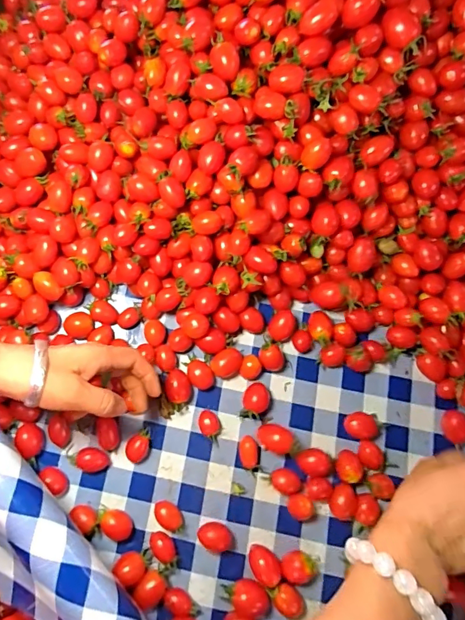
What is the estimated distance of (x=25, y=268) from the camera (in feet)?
1.335

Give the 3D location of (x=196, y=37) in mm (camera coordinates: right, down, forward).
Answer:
(-37, -259, 376)

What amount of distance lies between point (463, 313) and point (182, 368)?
29.5cm

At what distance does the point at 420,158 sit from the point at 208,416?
334 millimetres

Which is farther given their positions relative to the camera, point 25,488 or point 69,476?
point 69,476

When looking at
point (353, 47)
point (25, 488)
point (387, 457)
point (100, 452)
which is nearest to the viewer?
point (25, 488)

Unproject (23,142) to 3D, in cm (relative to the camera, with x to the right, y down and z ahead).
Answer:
(-22.5, -18.0, 40.7)

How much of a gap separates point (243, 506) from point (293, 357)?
15.7 cm

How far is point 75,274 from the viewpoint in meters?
0.399

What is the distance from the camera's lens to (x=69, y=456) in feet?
1.348

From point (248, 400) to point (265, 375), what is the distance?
0.038m

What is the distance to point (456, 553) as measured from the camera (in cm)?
36.4

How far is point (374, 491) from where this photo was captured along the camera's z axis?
458 millimetres

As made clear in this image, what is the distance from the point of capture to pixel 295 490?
44.2cm

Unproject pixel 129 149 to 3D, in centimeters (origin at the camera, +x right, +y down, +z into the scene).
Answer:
(-10.8, -16.3, 40.4)

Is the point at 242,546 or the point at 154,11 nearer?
the point at 154,11

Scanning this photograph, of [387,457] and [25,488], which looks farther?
[387,457]

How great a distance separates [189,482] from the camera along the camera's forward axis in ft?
1.434

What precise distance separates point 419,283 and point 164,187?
293 millimetres

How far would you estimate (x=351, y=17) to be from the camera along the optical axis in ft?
1.225

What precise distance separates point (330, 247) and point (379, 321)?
3.84 inches

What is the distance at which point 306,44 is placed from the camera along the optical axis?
1.249 feet

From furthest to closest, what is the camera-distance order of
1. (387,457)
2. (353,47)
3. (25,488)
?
1. (387,457)
2. (353,47)
3. (25,488)
